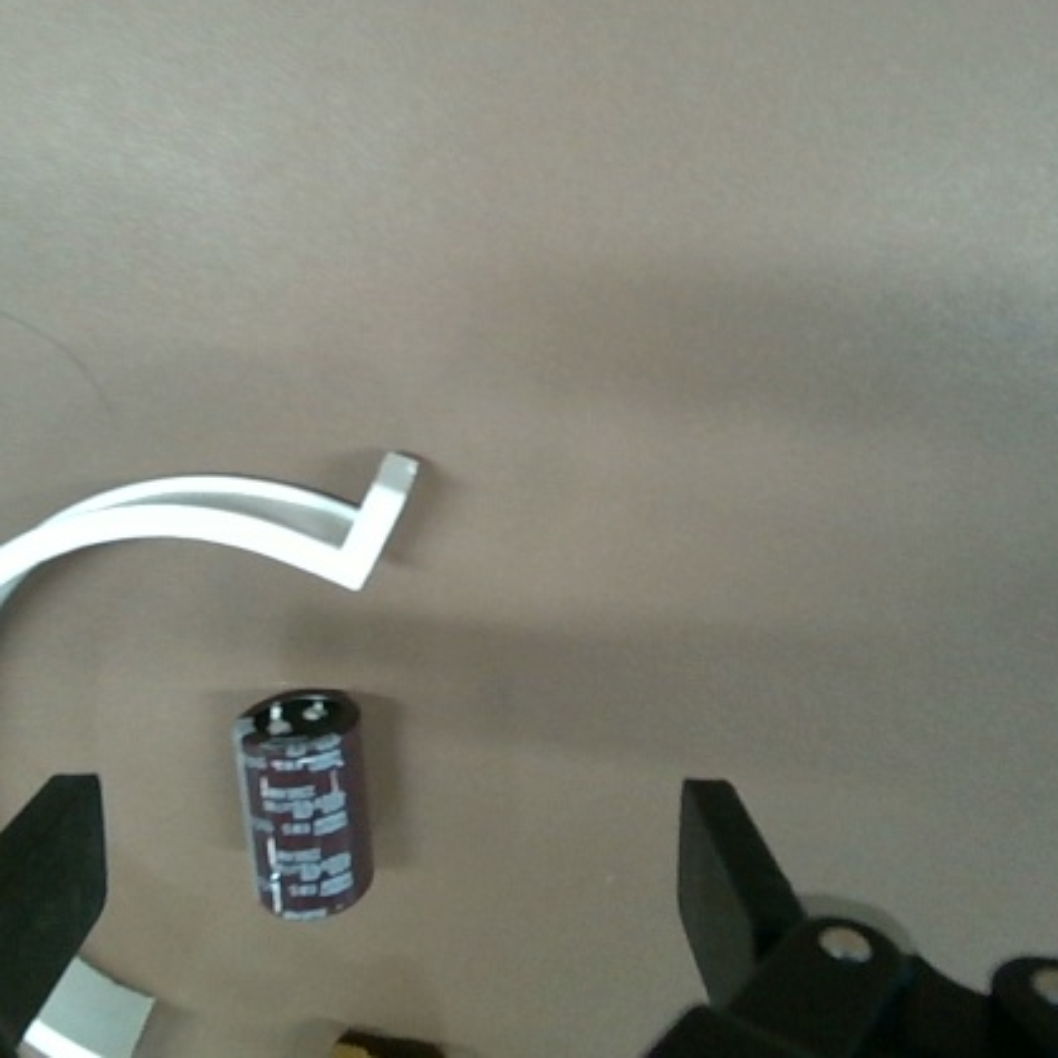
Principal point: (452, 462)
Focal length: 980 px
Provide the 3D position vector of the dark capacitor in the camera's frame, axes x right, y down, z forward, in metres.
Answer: [-0.033, 0.079, 0.224]
